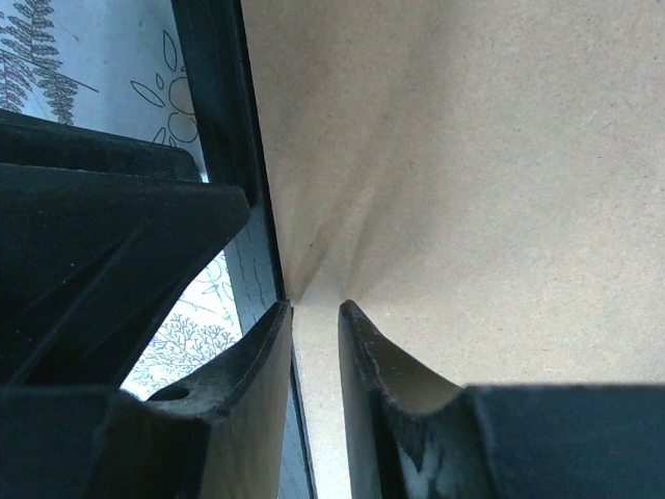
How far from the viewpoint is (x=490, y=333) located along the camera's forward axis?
161 millimetres

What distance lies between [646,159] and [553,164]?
2.6cm

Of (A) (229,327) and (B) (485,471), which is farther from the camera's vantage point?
(A) (229,327)

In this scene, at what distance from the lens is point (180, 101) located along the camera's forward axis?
0.436 feet

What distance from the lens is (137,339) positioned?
0.352 ft

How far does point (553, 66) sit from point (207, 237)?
0.100 meters

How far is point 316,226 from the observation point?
0.468 ft

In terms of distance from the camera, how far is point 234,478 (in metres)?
0.060

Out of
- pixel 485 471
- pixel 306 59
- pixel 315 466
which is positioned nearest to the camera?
pixel 485 471

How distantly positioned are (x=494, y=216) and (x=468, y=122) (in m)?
0.031

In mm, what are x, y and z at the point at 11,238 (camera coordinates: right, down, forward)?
(-58, -2, 78)

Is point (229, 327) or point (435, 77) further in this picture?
point (229, 327)

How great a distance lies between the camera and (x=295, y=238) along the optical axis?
0.145 metres

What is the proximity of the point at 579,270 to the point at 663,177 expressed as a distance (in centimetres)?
3.5

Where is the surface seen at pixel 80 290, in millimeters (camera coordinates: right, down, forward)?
(-52, 9, 91)

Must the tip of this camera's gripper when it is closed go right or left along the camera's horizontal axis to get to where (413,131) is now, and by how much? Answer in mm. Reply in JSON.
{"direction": "right", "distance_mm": 29}

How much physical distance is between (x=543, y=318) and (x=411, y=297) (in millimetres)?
46

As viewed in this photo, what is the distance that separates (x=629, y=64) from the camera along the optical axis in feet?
0.384

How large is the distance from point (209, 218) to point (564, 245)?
10.8cm

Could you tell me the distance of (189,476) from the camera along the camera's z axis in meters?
0.048

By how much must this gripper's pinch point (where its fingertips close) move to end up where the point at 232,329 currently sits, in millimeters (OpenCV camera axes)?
(-33, 11, 27)

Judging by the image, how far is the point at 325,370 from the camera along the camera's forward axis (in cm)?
17.4

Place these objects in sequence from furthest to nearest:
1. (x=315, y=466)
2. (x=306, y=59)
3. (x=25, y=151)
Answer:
(x=315, y=466) > (x=306, y=59) > (x=25, y=151)

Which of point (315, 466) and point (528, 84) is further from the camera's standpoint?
point (315, 466)

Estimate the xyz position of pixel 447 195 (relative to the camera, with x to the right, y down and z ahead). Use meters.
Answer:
(0.034, -0.016, 0.136)

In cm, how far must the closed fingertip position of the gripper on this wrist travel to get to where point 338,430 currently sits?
7.2

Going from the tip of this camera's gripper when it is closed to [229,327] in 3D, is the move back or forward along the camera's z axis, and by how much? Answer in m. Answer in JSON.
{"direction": "forward", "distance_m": 0.026}
